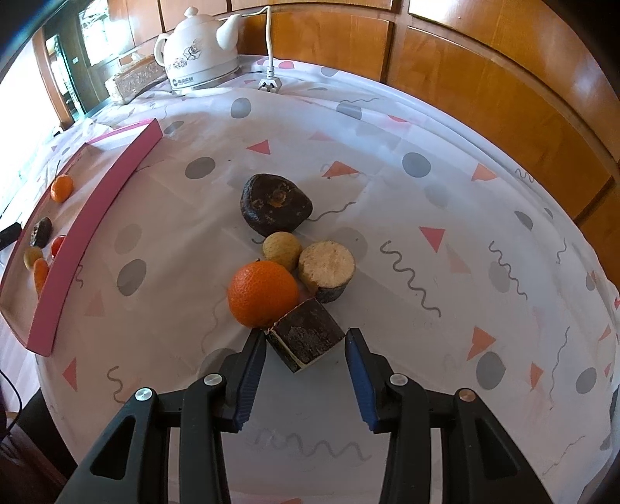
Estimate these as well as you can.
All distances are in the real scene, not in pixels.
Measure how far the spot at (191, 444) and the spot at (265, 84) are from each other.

Best guess: 400 mm.

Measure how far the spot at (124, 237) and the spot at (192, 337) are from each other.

Best guess: 118 mm.

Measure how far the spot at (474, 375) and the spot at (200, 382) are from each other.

Best guess: 172 mm.

